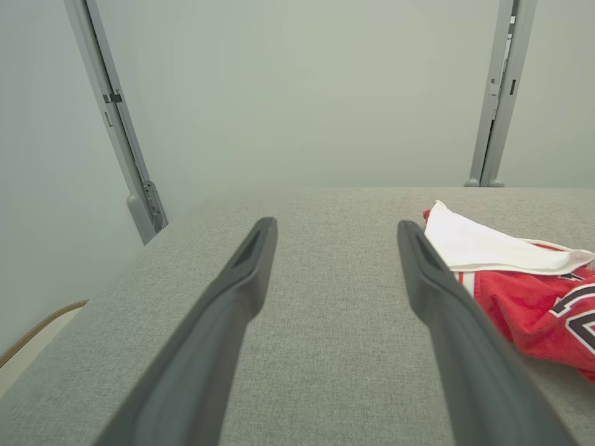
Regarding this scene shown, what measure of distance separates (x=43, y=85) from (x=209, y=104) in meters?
0.343

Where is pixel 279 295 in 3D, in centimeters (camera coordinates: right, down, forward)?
(-1.6, 6.9, 29.5)

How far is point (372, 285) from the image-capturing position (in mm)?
288

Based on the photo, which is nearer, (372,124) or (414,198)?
(414,198)

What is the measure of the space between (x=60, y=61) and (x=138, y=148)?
1.025 feet

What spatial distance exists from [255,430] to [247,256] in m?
0.170

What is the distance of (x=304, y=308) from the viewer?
0.277 metres

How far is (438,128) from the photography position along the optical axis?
0.749 m

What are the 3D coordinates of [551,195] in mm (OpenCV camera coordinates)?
(386, -41, 416)

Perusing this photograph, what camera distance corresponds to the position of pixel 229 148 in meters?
0.882

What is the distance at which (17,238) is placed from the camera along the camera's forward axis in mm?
567

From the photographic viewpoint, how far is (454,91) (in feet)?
2.293

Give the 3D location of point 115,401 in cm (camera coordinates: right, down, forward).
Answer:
(-13.2, 13.1, 23.2)

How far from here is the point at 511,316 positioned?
0.196 m

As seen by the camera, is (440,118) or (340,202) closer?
(340,202)

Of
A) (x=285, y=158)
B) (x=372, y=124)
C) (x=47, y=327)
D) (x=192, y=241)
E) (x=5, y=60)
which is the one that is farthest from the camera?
(x=285, y=158)

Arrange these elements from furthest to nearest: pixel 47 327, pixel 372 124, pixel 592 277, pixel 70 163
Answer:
pixel 372 124 → pixel 70 163 → pixel 47 327 → pixel 592 277

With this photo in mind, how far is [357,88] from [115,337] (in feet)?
2.320

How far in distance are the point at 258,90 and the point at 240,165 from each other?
22.1 centimetres

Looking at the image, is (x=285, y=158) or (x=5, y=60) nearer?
(x=5, y=60)

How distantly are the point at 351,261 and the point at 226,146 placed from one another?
0.667 metres

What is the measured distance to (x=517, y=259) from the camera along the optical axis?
0.225 metres

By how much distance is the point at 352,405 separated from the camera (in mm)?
205
